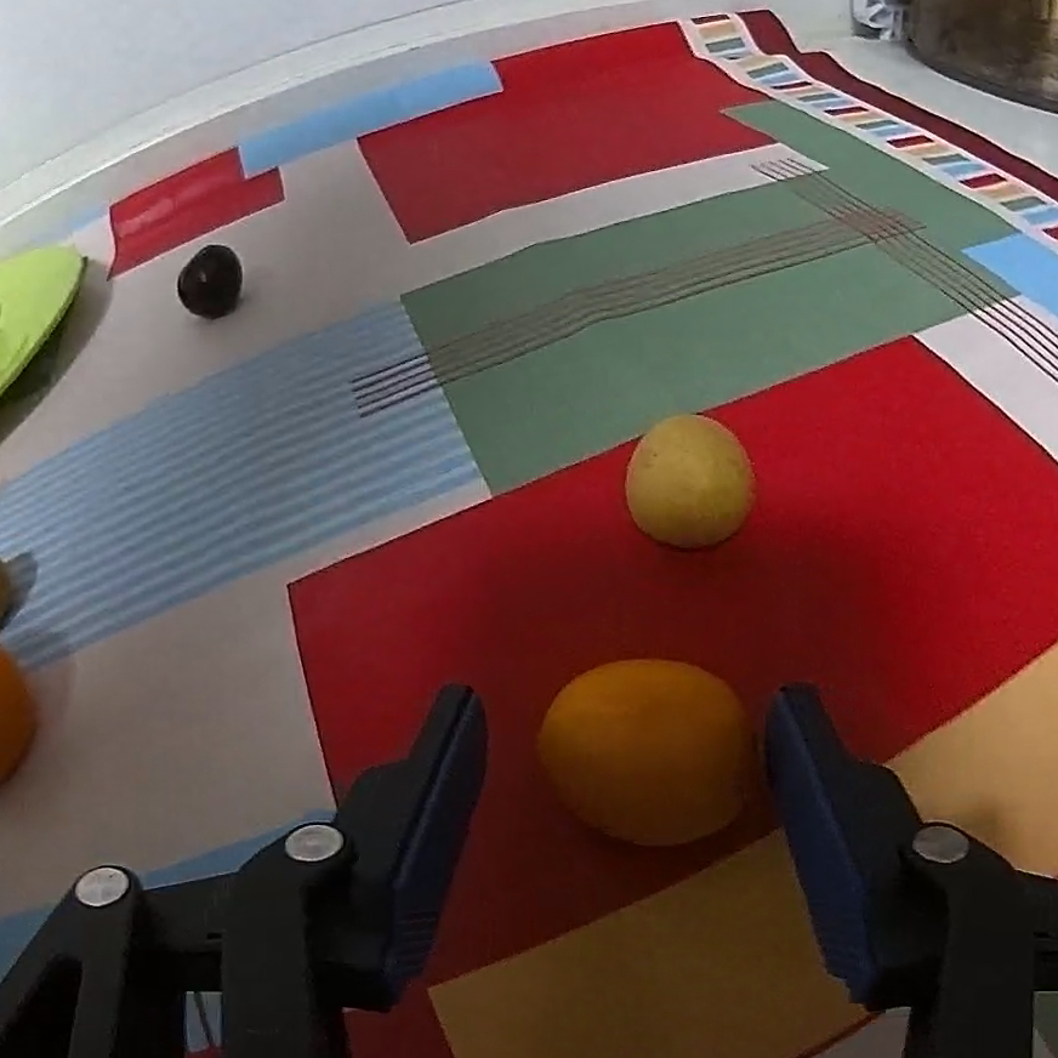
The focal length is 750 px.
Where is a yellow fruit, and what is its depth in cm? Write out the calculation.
Position in the image: (689, 478)
Endpoints: (690, 415), (690, 550)
Apparent size = 550 - 415 = 135 px
True size ≈ 2.8 cm
Distance = focal length × true size / apparent size = 750 × 2.8 / 135 = 15.6 cm
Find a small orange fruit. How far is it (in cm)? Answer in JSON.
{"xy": [649, 751], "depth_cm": 11.1}
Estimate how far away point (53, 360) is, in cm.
26.1
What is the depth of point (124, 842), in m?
0.124
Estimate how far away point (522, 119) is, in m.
0.359
